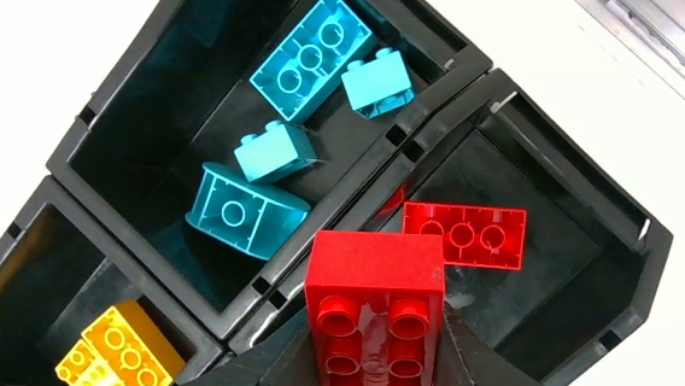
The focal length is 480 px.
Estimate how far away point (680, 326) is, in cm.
26.4
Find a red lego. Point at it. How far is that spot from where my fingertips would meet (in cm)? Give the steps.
Where the fingertips would meet: at (377, 313), depth ~ 14.9 cm
Red lego: at (374, 285), depth ~ 10.5 cm
Ahead = object depth - fingertip depth = 10.5 - 14.9 = -4.4 cm
Right of the fingertips ~ 0.1 cm
Down from the fingertips ~ -1.2 cm
Straight-line distance = sqrt(ahead**2 + right**2 + down**2) = sqrt((-4.4)**2 + 0.1**2 + (-1.2)**2) = 4.6 cm
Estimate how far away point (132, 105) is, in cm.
22.4
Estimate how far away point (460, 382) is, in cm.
8.4
